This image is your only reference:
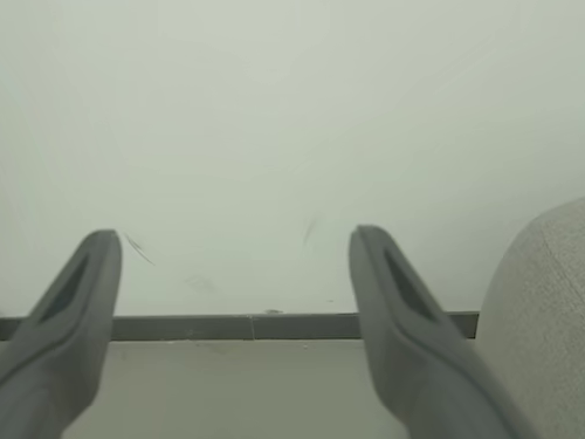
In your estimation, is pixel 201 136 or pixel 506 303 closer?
pixel 506 303

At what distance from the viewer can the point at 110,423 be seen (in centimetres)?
79.3

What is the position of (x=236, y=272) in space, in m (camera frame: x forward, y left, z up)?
(0.888, 0.084, -0.081)

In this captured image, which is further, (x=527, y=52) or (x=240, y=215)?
(x=240, y=215)

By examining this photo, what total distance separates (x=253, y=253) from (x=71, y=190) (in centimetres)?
29.0

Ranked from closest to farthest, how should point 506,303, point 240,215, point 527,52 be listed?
point 506,303
point 527,52
point 240,215

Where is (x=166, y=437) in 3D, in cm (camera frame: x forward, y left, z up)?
(77.1, 17.2, -30.3)

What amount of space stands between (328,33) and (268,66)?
0.080 m

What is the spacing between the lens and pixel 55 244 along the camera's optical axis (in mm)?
888

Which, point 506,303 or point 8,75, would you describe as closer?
point 506,303

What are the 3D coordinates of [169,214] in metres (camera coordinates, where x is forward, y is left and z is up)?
(0.852, 0.181, 0.007)

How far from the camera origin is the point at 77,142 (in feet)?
2.666

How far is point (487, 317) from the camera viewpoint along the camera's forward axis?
1.878 feet

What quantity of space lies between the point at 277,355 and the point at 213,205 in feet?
0.859

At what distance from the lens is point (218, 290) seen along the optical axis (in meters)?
0.906

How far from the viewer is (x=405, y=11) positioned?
706 millimetres

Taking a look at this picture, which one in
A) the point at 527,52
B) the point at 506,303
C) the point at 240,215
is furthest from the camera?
the point at 240,215

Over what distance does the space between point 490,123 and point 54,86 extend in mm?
567

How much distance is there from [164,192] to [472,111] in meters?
0.417

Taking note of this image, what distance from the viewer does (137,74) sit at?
76.4 cm

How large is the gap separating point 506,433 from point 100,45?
2.548ft

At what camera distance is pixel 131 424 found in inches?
31.25

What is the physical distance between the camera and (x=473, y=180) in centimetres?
79.4
